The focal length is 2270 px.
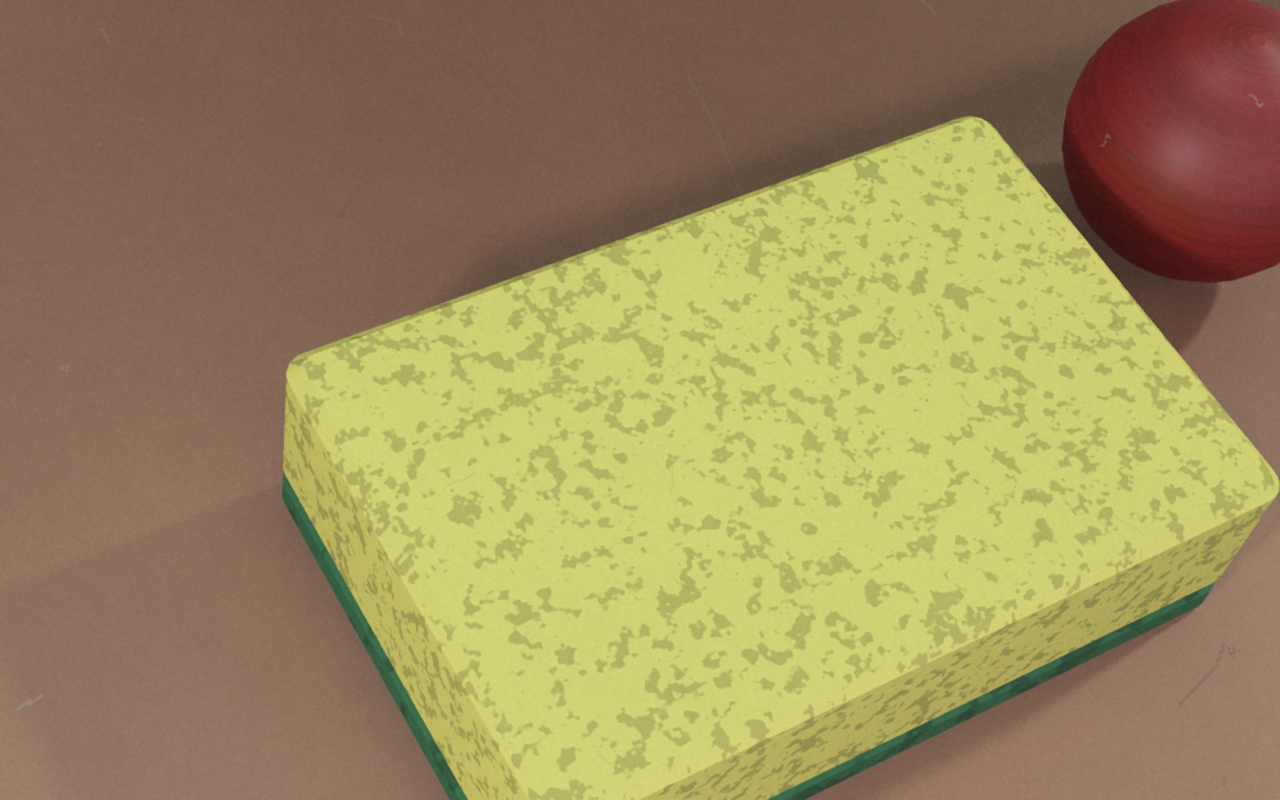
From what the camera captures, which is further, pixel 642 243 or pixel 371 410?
pixel 642 243

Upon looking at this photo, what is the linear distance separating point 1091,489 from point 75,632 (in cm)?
13.1

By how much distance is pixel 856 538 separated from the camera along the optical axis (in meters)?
0.280

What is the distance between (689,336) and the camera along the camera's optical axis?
11.58 inches

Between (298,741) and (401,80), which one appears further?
(401,80)

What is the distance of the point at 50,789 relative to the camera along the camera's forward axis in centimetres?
27.8

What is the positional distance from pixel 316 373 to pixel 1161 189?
4.96 inches

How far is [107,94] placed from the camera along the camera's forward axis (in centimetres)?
34.4

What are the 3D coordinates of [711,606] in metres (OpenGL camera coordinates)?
(0.009, -0.025, -0.271)

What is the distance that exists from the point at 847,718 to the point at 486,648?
0.045 meters

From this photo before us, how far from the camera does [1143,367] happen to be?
0.302 meters

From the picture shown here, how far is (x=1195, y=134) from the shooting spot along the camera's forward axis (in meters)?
0.322

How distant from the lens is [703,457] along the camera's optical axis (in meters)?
0.283

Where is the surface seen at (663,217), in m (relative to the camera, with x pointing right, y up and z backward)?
(0.004, 0.028, -0.346)

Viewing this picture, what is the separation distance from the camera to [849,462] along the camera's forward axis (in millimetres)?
286

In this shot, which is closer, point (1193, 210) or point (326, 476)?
point (326, 476)

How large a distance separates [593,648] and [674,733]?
0.55 inches

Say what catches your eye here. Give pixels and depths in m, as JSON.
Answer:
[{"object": "sponge", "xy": [764, 485], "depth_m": 0.282}]
